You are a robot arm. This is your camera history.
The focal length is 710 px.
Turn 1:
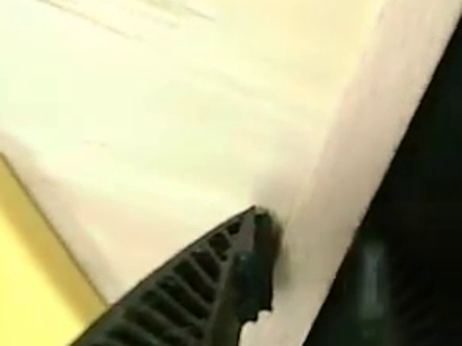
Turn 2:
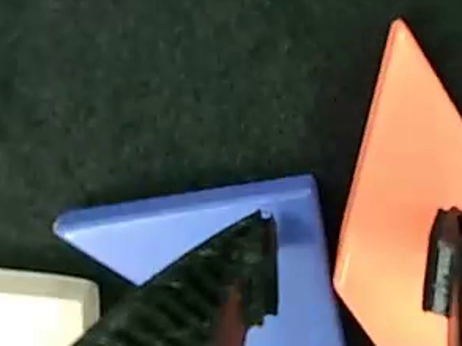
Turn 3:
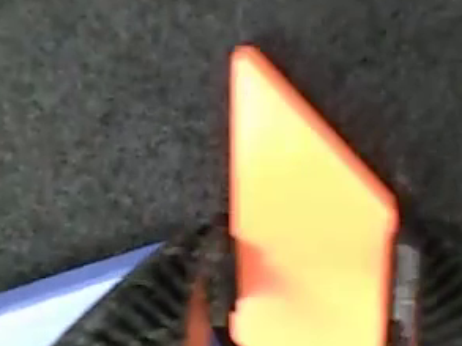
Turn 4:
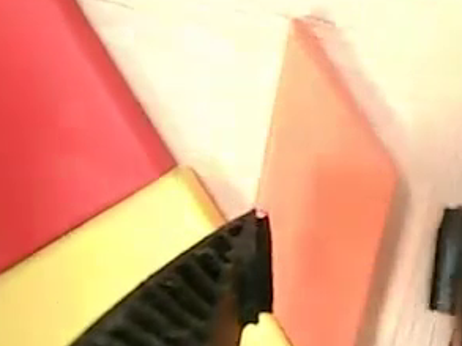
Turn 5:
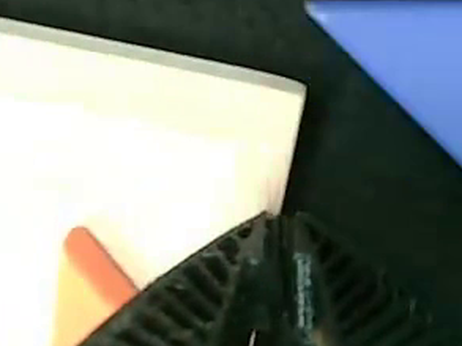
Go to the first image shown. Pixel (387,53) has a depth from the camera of 111 millimetres.
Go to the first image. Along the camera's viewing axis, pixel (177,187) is 130 millimetres out.
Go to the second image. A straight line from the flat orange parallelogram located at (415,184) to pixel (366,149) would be 11 millimetres long.
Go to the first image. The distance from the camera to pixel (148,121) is 125 millimetres.
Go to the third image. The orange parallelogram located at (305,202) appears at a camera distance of 117 millimetres.
